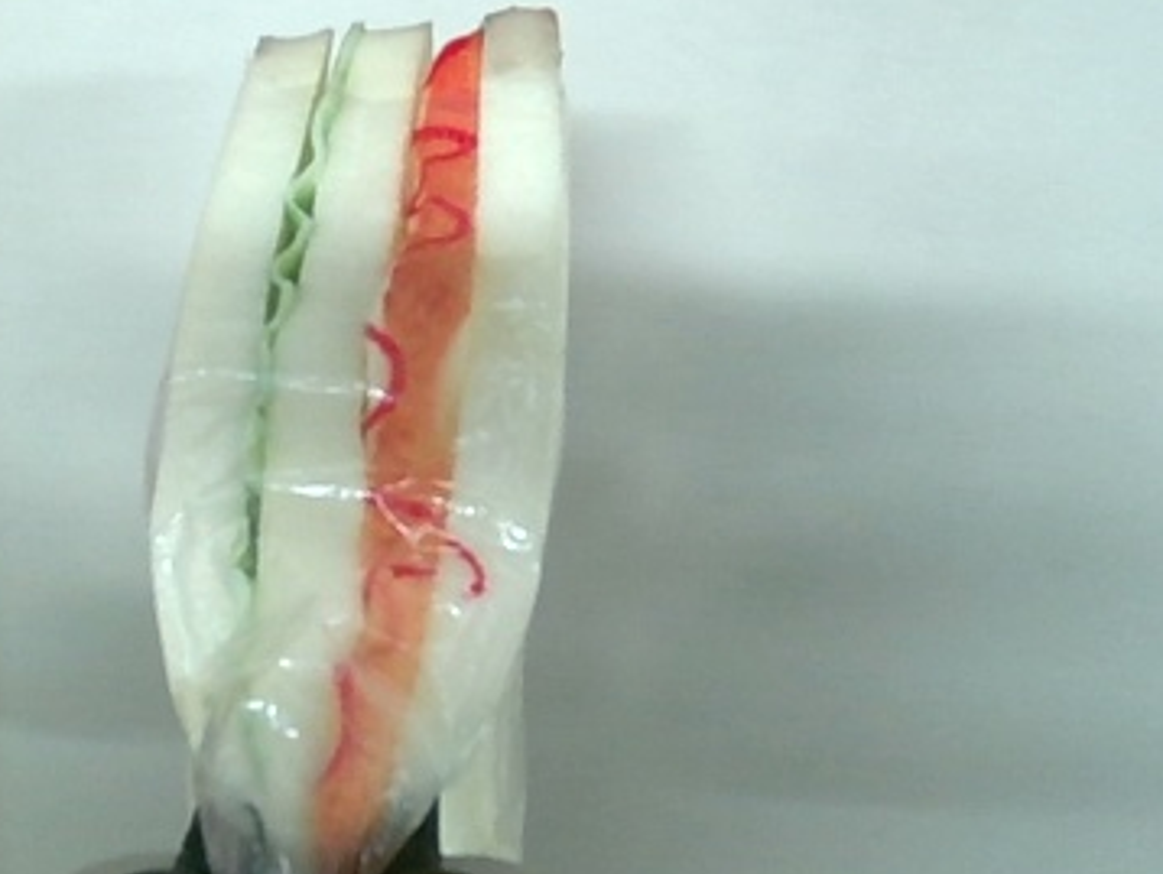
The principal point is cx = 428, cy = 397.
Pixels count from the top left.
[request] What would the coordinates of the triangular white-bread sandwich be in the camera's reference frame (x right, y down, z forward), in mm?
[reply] -7, -2, 146
